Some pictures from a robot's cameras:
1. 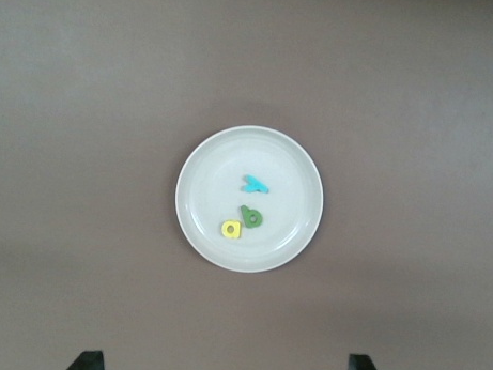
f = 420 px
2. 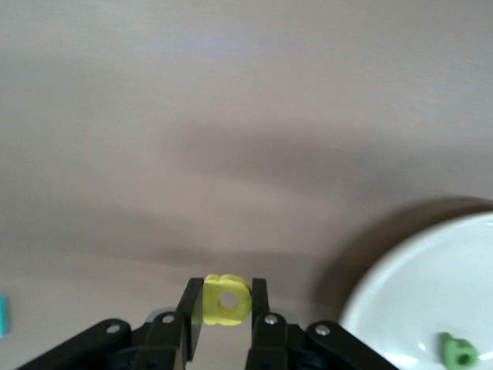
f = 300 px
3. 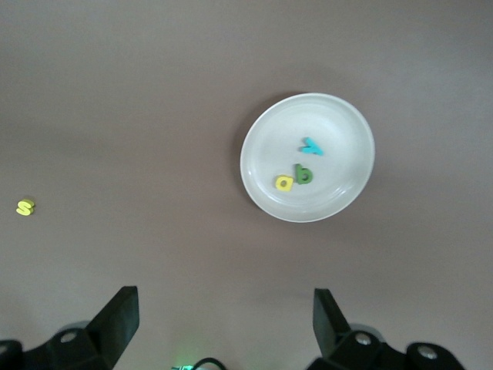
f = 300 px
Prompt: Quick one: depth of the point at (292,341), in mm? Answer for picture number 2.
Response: 110 millimetres

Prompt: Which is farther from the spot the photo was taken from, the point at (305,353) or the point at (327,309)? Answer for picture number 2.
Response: the point at (327,309)

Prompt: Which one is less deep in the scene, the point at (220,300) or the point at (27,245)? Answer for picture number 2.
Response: the point at (220,300)

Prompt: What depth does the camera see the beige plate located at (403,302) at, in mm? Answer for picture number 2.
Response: 217 millimetres

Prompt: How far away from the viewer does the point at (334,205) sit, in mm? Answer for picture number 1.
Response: 582 millimetres

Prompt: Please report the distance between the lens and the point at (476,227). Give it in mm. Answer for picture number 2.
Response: 194 millimetres

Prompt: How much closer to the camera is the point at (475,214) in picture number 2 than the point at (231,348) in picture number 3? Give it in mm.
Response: 406 millimetres

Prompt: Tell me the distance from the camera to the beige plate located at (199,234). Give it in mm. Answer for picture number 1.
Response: 569 millimetres

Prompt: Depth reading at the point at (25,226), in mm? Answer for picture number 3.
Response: 481 millimetres

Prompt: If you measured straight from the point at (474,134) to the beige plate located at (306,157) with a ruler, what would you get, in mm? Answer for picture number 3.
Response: 266 millimetres

